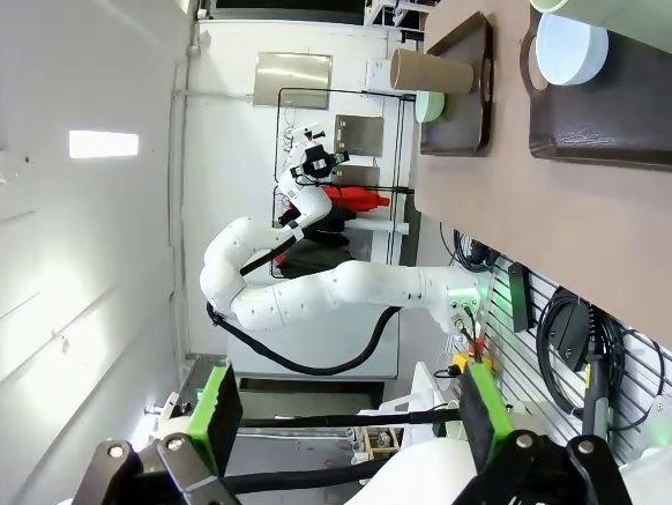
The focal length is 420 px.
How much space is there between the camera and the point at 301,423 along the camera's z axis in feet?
2.254

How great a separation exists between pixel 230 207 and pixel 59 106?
249.5cm

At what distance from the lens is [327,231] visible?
4205mm

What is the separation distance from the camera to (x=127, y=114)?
9.533 feet

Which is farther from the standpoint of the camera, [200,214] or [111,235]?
[200,214]

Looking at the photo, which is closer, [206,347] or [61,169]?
[61,169]

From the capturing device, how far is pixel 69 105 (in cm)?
209.9

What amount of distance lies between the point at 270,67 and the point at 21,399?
3.771 metres

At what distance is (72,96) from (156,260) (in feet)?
6.180

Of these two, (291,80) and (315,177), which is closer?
(315,177)

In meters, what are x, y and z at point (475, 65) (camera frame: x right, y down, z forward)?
(0.275, -0.374, 0.746)

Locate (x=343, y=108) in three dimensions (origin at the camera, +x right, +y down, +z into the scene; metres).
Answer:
(0.075, -1.524, 4.242)

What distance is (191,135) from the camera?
4.203m

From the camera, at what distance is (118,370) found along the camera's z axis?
2866 millimetres

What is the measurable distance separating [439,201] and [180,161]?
3.783 meters

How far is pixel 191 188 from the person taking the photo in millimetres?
4335

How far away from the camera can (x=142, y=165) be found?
329.4 cm
